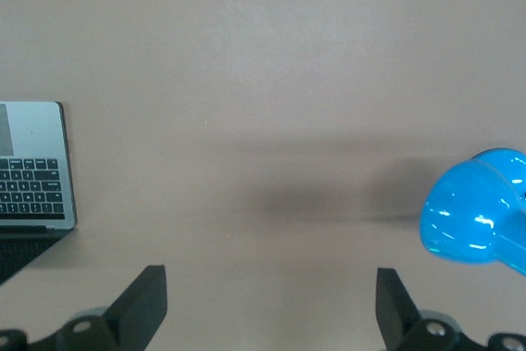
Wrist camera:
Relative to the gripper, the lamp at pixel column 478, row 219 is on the right.
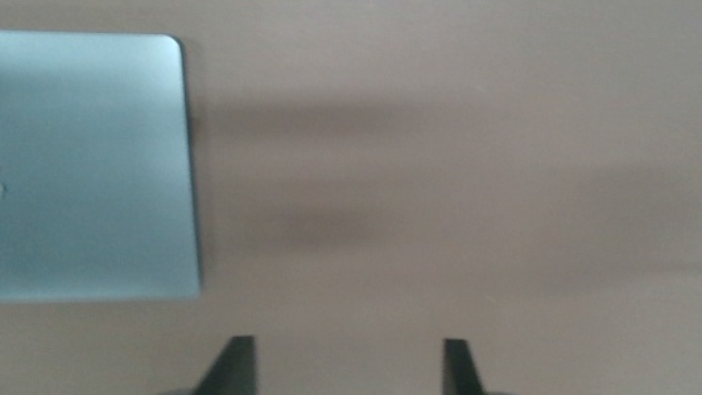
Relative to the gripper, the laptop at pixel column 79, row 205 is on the left.
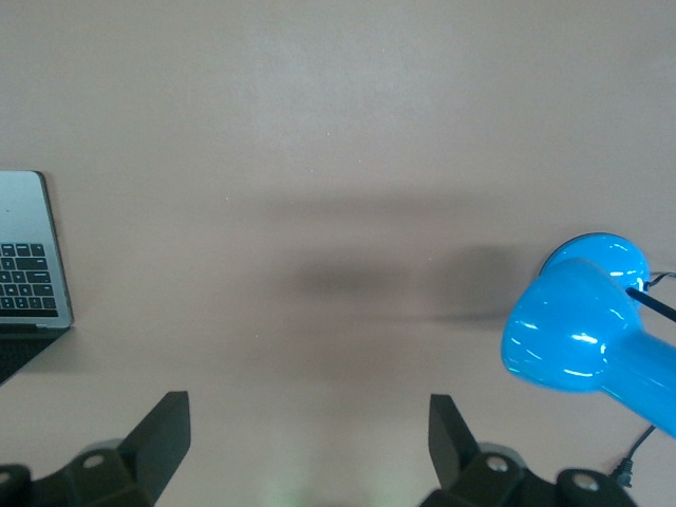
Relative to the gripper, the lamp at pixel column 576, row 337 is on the right.
